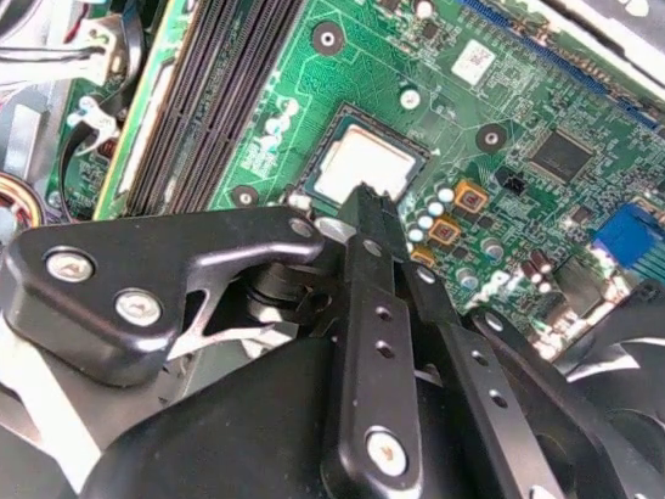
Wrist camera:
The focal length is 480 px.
which nearer the point at x=337, y=264 vs the point at x=598, y=246	the point at x=337, y=264
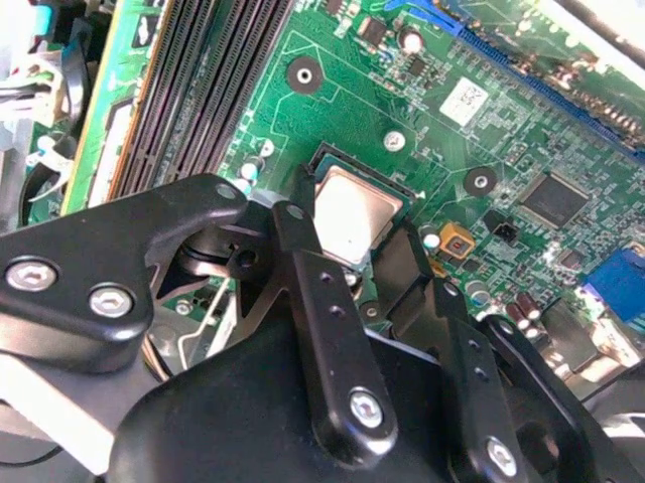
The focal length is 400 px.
which nearer the point at x=121, y=344 vs the point at x=622, y=245	the point at x=121, y=344
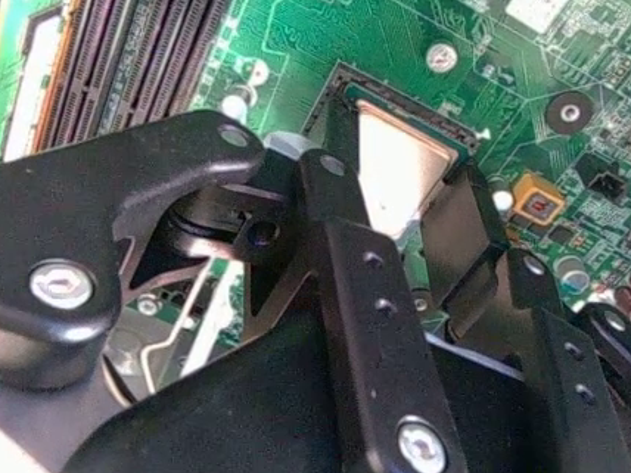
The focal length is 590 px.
which nearer the point at x=229, y=364 vs the point at x=541, y=49	the point at x=229, y=364
